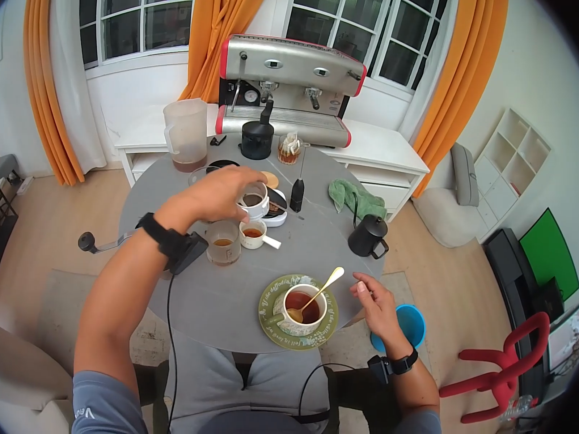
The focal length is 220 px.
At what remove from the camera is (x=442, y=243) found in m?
1.58

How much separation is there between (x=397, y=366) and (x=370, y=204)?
0.48m

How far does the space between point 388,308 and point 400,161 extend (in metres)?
1.11

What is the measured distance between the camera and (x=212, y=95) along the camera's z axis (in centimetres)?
112.4

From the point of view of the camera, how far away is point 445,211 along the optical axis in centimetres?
153.2

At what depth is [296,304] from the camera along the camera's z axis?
414mm

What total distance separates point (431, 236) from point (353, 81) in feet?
4.62

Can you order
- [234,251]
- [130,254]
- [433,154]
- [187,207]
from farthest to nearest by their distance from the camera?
1. [433,154]
2. [234,251]
3. [187,207]
4. [130,254]

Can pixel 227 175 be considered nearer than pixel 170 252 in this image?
No

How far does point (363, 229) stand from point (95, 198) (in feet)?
5.62

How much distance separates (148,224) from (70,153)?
1.71 metres

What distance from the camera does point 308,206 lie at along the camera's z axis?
63.7cm

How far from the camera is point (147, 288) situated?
23.5 cm

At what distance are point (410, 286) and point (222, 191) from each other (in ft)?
4.64

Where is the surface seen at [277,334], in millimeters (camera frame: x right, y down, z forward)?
(-18, 221, 378)

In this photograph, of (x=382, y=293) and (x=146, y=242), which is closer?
(x=146, y=242)

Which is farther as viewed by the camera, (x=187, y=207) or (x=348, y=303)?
(x=348, y=303)

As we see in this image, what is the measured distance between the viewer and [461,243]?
1585 millimetres

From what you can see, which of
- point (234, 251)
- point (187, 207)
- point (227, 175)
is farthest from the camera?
point (234, 251)

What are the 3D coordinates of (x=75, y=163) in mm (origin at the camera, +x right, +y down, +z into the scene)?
(-1610, -413, 1062)

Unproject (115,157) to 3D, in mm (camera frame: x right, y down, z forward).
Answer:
(-1329, -463, 1284)

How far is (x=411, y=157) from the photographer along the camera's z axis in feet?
4.12

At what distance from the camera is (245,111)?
866mm
